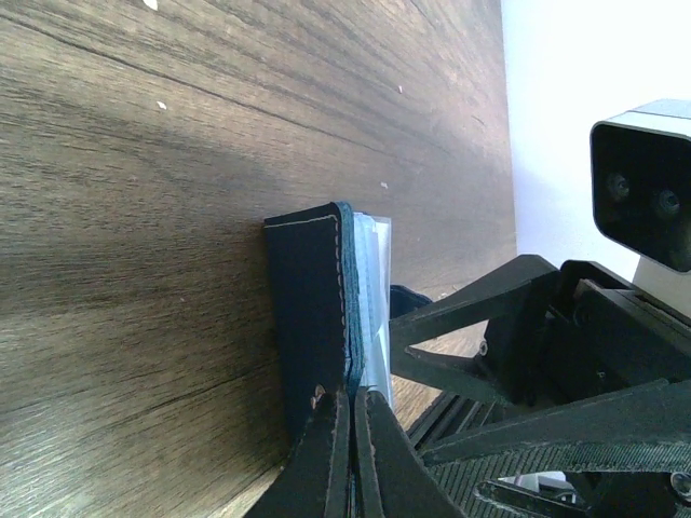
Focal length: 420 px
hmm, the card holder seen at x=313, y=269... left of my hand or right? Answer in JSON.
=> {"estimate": "left"}
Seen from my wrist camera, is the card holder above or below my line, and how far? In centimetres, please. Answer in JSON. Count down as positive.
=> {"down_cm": -2.3}
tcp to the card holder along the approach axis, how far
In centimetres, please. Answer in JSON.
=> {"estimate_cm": 2.9}
